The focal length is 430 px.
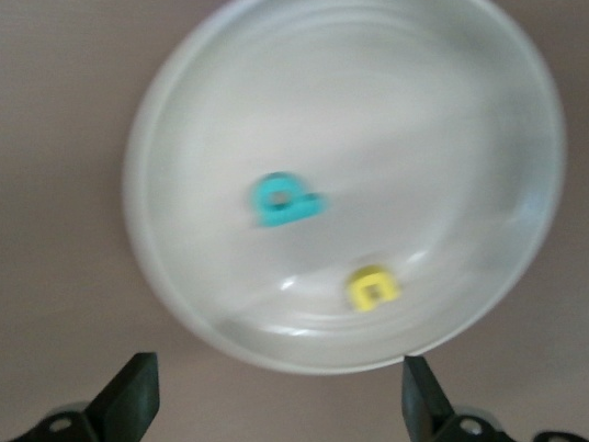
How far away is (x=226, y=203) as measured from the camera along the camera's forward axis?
209mm

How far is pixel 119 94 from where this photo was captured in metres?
0.192

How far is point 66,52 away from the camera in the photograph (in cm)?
18.3

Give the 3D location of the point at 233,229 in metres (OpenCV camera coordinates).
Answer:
(-0.031, 0.004, 0.216)

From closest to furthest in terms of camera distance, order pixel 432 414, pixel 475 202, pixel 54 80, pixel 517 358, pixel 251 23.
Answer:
pixel 432 414
pixel 251 23
pixel 54 80
pixel 475 202
pixel 517 358

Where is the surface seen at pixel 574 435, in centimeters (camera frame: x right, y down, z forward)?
(6.5, 5.0, 9.7)

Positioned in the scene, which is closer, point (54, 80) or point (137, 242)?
point (54, 80)

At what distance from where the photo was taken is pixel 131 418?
0.131m

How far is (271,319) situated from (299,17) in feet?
0.507

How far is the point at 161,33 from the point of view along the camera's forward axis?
7.16 inches

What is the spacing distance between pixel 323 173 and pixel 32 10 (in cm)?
14.1

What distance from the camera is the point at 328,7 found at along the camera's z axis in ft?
0.555

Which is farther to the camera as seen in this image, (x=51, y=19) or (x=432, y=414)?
(x=51, y=19)

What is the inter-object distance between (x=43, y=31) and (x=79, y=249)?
0.104 meters

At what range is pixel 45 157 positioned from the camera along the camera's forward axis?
0.201m

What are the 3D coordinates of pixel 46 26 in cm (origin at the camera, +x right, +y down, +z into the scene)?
(-10.3, -8.1, 17.8)

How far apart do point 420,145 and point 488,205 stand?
52mm

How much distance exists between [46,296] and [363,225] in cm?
17.4

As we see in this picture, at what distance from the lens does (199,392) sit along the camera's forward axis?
0.271 meters

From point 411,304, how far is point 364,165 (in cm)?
9.0

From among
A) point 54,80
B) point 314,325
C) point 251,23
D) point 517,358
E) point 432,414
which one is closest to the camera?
point 432,414

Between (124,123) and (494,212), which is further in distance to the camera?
(494,212)

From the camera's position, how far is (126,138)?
200 millimetres
